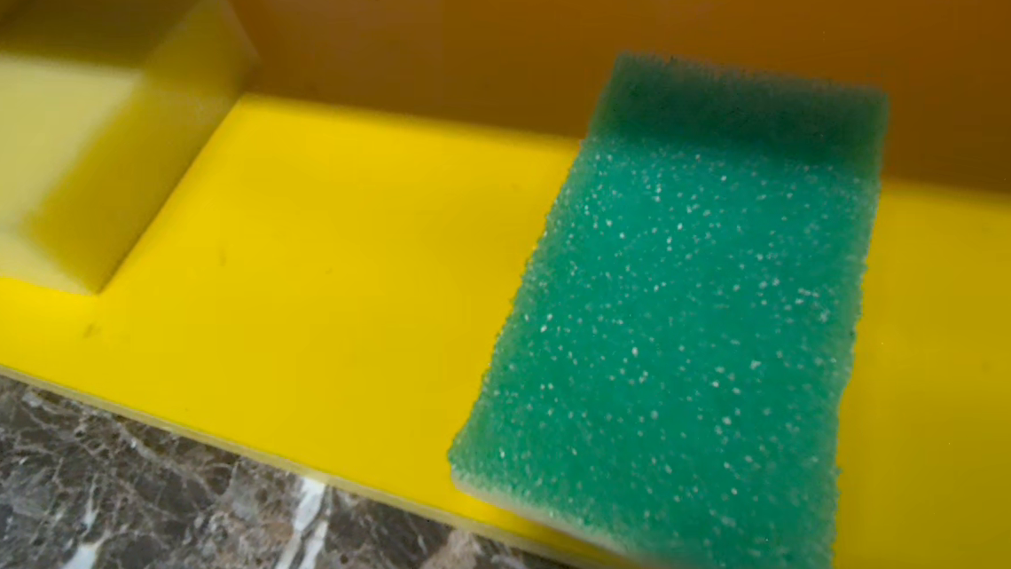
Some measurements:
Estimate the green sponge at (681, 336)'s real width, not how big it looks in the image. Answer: Close to 66 mm.
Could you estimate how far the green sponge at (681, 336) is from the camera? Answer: The depth is 117 mm.
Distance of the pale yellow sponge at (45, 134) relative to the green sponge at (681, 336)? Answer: Straight line: 175 mm.
